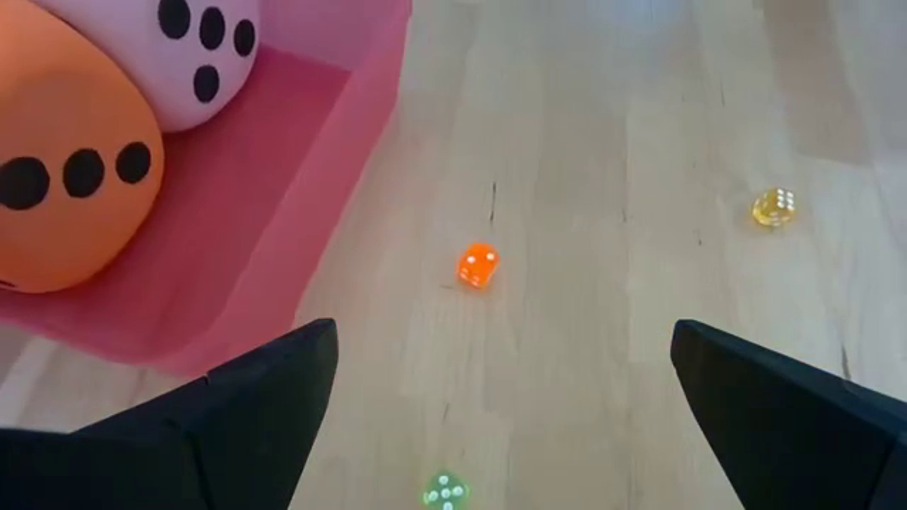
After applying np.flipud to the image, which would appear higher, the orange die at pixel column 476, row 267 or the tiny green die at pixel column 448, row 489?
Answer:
the tiny green die
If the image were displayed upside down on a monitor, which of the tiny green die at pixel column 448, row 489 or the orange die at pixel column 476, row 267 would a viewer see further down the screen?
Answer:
the orange die
